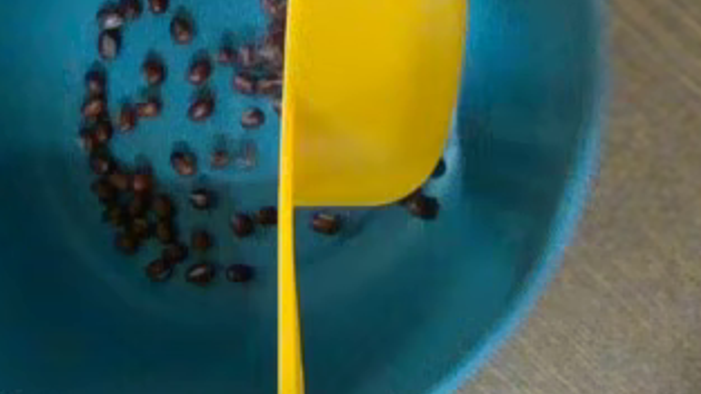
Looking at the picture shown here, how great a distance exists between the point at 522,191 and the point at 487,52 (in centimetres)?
3.8

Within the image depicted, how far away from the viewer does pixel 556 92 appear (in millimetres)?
150

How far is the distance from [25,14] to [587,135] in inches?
6.09

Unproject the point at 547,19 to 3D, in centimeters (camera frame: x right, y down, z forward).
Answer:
(4.0, -3.6, 15.2)

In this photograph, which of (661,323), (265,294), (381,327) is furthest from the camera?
(661,323)

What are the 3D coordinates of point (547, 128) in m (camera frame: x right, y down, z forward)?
(0.041, -0.014, 0.154)

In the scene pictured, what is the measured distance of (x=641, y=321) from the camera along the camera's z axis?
0.778 ft

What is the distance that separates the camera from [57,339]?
0.181 metres

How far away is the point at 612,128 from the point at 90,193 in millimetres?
165

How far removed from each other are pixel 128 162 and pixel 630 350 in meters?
0.169

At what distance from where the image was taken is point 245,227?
21.1cm

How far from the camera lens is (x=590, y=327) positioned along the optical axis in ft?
0.784

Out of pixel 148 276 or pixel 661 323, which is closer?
pixel 148 276

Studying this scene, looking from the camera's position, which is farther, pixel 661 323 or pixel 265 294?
pixel 661 323

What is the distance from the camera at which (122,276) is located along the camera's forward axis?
8.23 inches

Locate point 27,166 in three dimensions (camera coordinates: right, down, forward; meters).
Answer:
(-0.093, -0.009, 0.204)

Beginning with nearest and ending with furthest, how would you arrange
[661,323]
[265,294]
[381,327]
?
[381,327] < [265,294] < [661,323]

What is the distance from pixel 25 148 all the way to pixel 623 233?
0.186 meters

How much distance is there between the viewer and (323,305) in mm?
203

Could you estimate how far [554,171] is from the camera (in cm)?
14.8

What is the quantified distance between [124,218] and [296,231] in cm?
5.1

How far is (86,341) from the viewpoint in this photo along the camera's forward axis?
0.186 m
